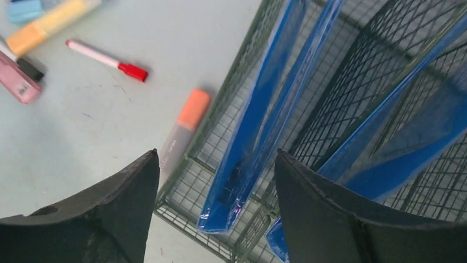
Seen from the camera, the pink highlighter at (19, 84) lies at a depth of 31.6 centimetres.
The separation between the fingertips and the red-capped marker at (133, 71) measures 21.1 centimetres.
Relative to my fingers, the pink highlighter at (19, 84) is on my left.
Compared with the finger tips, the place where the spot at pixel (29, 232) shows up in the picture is lower.
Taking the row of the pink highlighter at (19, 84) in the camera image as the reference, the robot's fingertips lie below it.
